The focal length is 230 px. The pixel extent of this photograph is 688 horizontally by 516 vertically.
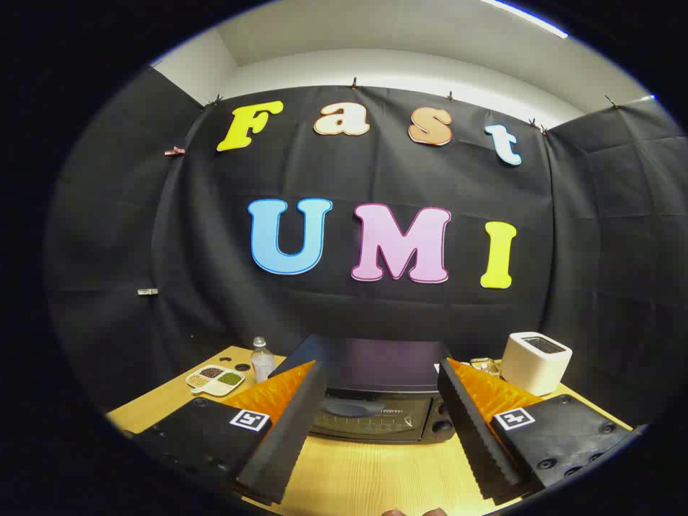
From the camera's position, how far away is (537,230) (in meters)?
0.796

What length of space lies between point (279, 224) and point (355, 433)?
78.4cm

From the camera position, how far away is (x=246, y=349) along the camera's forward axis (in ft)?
2.726

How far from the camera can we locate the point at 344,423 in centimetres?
30.5

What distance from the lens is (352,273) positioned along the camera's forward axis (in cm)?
84.0

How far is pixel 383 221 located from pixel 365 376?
63.7cm

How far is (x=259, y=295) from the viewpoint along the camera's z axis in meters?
0.847

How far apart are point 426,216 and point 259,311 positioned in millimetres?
754

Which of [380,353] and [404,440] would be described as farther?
[380,353]

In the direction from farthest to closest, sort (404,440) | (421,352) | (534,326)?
(534,326) > (421,352) > (404,440)

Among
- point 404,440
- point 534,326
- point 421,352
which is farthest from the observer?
point 534,326

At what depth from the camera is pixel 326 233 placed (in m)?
0.850

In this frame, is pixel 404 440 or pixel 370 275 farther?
pixel 370 275

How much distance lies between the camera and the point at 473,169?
2.718ft

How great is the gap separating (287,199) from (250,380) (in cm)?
72.0

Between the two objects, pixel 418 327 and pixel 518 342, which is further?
pixel 418 327

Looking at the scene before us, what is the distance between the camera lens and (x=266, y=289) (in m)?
0.851

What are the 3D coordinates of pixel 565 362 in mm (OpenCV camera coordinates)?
(529, 296, 321)

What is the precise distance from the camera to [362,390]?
29.5 cm

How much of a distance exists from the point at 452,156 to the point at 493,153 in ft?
0.761

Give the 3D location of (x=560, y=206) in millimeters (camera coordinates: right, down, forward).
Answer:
(1026, -312, 751)

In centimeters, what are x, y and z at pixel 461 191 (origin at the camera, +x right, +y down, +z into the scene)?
(46.3, -31.5, 82.7)

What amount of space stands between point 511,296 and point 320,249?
816mm
